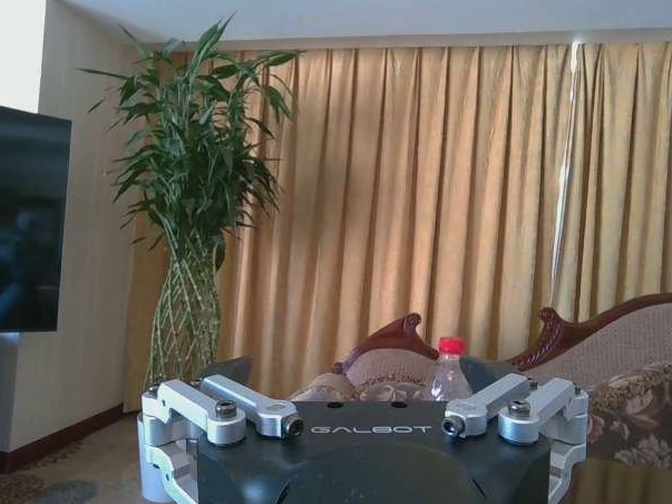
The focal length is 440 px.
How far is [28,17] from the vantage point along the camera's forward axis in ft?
6.93

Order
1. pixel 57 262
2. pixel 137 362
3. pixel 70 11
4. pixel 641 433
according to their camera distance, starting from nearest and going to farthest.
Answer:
pixel 641 433 < pixel 57 262 < pixel 70 11 < pixel 137 362

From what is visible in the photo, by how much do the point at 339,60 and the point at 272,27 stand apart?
459 mm

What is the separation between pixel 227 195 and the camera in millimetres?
1888

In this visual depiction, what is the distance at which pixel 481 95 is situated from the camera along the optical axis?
246.1cm

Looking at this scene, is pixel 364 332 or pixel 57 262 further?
pixel 364 332

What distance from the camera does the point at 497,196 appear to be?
240.7 cm

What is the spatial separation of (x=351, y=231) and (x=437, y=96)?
0.90 metres

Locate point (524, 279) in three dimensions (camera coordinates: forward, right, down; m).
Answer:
(2.337, 1.006, 0.146)

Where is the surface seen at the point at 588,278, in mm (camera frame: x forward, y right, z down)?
(2317, 1344, 140)

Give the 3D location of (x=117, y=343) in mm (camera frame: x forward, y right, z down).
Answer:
(2737, -1378, 581)

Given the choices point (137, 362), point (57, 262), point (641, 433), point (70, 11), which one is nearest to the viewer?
point (641, 433)

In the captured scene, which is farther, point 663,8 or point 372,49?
point 372,49

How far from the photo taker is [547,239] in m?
2.35

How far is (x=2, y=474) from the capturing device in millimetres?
2017

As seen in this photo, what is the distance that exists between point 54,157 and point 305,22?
4.494ft

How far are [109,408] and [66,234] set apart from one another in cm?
113.6

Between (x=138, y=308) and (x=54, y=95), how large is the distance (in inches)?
51.40

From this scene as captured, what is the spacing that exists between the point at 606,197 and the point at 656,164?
296 mm

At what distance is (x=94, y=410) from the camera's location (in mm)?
2562

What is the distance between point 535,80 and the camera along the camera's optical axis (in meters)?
2.40

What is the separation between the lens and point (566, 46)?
237.8 centimetres
